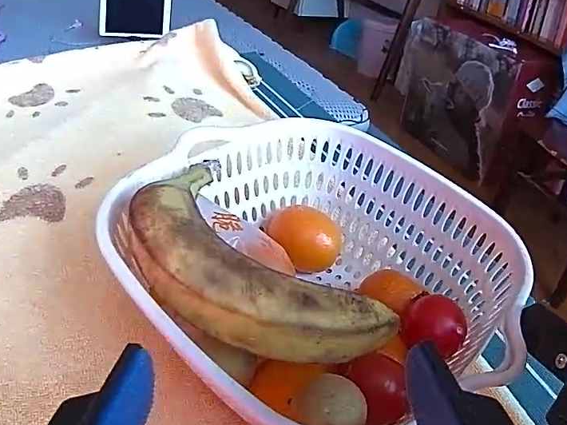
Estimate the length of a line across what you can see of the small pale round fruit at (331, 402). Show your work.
Actual size ≈ 2.5 cm
Opposite edges: (298, 393), (367, 413)
Apparent size = √((367 - 298)² + (413 - 393)²) = 72 px
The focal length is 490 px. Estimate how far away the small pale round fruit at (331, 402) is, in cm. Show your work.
Depth = focal length × actual size / apparent size = 490 × 2.5 / 72 = 17.0 cm
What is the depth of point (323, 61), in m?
2.791
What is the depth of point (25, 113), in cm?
37.7
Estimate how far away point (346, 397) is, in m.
0.162
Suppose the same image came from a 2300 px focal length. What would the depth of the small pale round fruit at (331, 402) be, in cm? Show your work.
Depth = focal length × actual size / apparent size = 2300 × 2.5 / 72 = 79.9 cm
